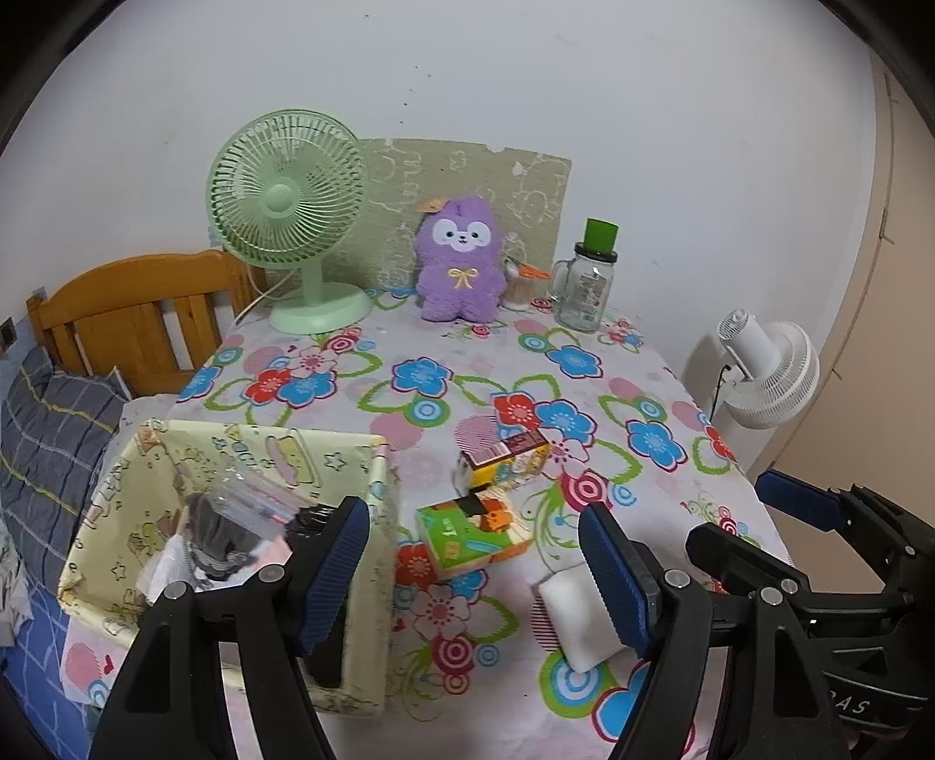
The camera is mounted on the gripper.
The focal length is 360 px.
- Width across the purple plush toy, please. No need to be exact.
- 134 mm
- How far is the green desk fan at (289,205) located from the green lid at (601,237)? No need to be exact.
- 440 mm
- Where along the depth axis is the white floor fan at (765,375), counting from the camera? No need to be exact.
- 607 mm
